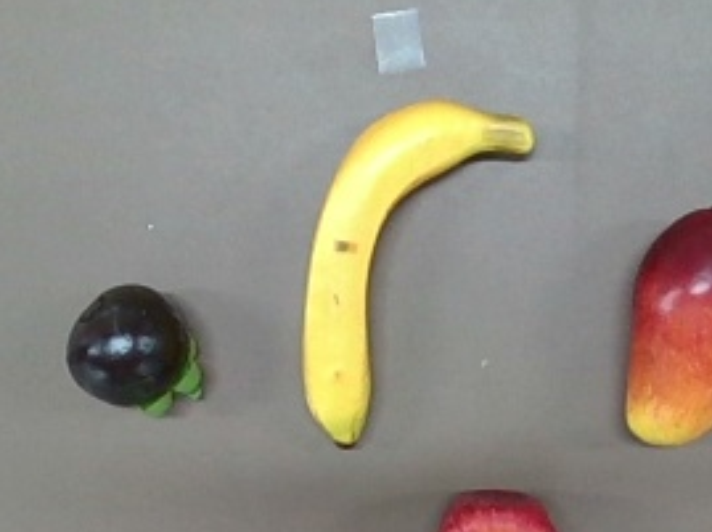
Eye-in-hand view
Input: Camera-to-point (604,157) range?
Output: Its depth is about 21.3 inches.
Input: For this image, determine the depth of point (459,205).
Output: About 21.6 inches.
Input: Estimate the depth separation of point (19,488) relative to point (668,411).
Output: About 3.4 inches.
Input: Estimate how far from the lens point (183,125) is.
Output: It's roughly 22.2 inches from the lens.
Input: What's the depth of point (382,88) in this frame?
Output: 21.7 inches or so.
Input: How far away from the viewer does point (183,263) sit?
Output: The camera is 22.3 inches from point (183,263).
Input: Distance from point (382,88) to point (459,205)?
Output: Just about 2.8 inches.
